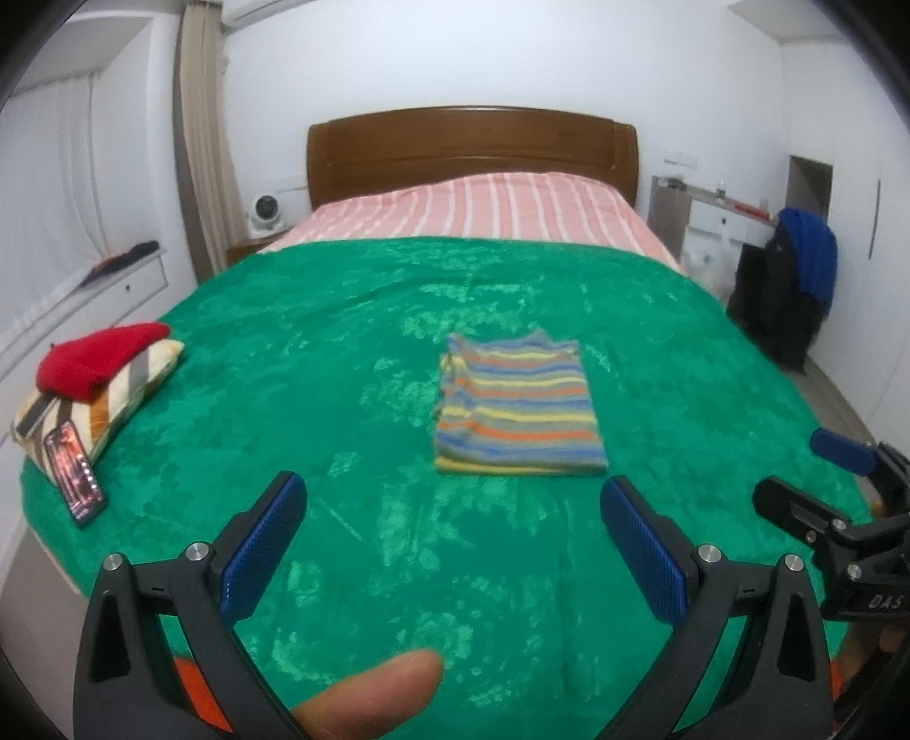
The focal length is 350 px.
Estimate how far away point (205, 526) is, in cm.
27.9
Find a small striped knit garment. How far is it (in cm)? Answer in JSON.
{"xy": [516, 412], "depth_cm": 42.3}
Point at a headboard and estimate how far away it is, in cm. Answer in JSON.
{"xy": [374, 152], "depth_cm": 161.4}
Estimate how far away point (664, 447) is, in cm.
37.5
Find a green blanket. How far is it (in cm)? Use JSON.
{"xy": [307, 368], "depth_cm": 51.3}
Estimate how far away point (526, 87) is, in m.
1.387
